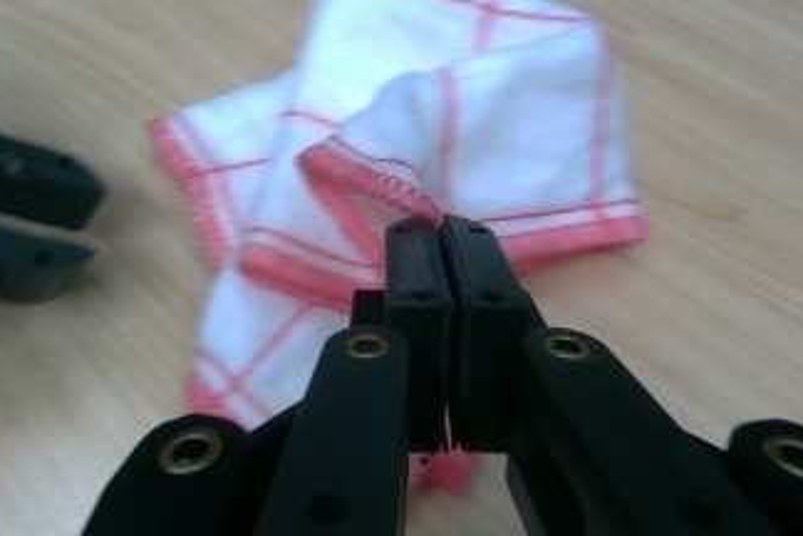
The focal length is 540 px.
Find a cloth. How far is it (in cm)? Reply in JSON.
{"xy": [444, 107], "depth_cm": 14.3}
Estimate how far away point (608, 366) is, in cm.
6.8
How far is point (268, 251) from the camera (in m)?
0.134
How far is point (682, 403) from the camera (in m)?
0.145
